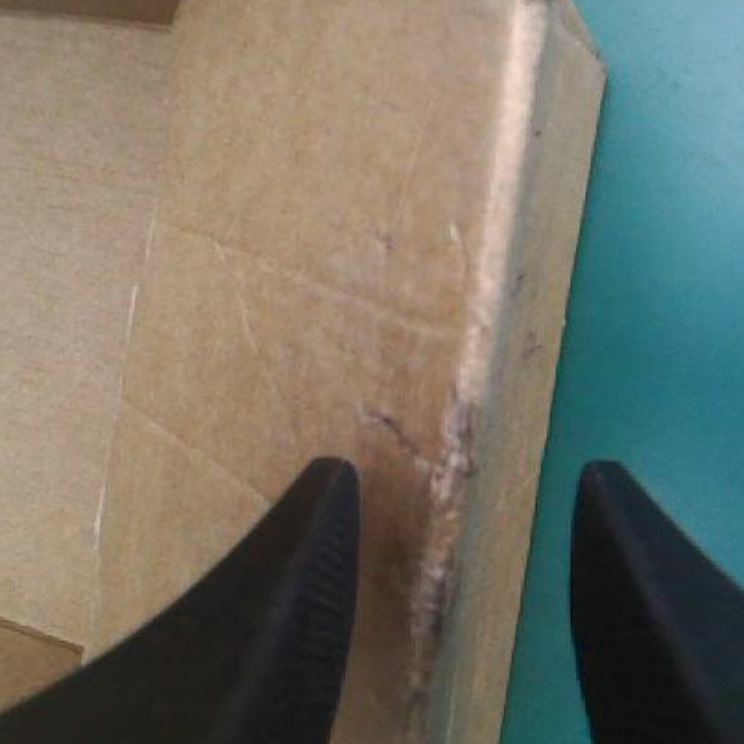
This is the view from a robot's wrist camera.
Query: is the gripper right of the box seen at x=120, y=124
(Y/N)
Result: Y.
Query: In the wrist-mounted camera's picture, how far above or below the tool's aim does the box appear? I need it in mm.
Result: Target offset 31 mm up.
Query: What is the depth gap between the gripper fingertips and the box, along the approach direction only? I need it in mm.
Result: 119 mm forward.
